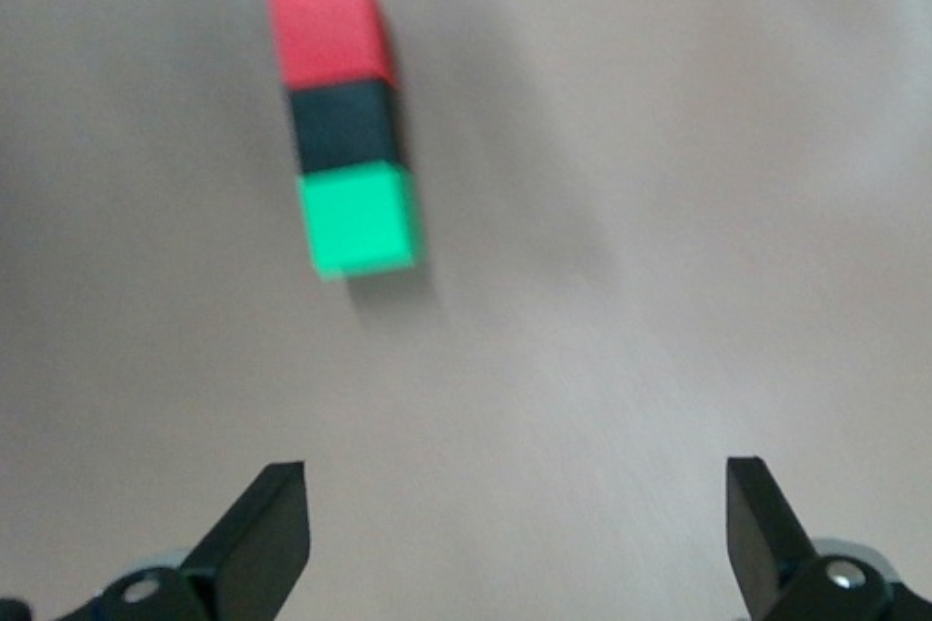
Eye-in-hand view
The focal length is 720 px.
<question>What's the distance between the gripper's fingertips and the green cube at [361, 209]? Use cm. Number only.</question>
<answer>12.7</answer>
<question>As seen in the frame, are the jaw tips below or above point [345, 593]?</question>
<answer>above</answer>
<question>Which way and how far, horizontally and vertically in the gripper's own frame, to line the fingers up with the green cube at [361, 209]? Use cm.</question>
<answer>left 6.1, up 4.9</answer>
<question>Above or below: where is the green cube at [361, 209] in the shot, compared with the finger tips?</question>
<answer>above</answer>
